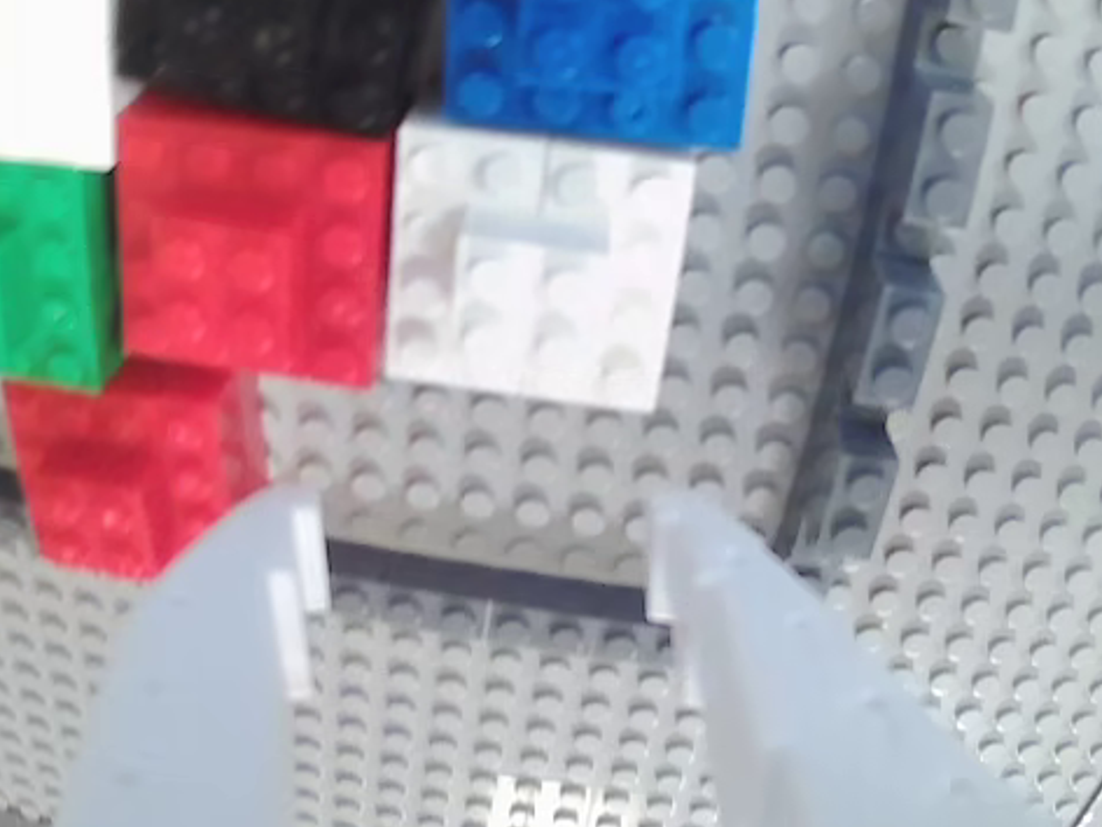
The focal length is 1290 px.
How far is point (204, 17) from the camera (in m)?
0.129
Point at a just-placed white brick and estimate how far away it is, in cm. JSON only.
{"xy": [542, 274], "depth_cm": 13.5}
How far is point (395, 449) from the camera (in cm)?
18.4
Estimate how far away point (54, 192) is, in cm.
14.3
